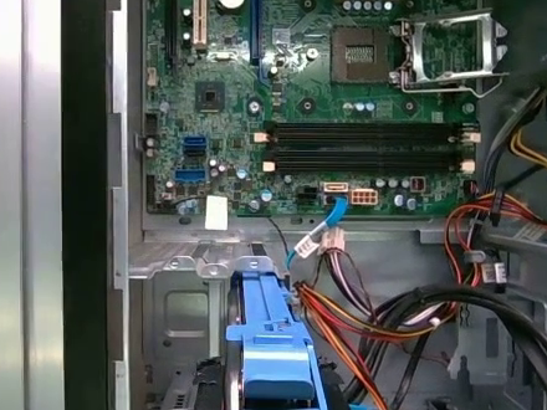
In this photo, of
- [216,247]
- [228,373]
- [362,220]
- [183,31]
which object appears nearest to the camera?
[228,373]

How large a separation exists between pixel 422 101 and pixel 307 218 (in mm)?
120

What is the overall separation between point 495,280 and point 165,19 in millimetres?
292

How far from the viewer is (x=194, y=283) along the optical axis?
0.376 meters

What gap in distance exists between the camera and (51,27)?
365mm

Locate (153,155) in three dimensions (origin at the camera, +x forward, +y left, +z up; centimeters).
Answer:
(35.5, 8.8, 3.6)

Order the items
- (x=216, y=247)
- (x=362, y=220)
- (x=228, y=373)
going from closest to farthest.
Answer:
1. (x=228, y=373)
2. (x=216, y=247)
3. (x=362, y=220)

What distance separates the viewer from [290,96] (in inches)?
14.24

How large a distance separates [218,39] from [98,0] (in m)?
0.164

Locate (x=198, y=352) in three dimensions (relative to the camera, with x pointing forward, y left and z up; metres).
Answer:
(0.378, 0.058, -0.114)

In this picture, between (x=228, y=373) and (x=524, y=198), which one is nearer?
(x=228, y=373)

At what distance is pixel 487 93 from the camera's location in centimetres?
38.1

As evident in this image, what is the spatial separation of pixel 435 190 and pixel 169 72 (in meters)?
0.214

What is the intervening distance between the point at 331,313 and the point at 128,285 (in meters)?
0.150

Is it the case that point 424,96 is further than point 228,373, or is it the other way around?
point 424,96

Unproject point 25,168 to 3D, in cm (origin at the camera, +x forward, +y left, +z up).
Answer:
(36.8, 19.3, 2.8)

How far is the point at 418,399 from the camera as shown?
390 millimetres

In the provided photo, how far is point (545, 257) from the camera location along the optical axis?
0.292 meters

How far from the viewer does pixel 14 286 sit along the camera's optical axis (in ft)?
1.213

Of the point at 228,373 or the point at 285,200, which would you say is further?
the point at 285,200

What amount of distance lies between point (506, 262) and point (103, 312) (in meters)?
0.260

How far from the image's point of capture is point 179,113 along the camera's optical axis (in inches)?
14.02

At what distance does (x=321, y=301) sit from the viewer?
330mm
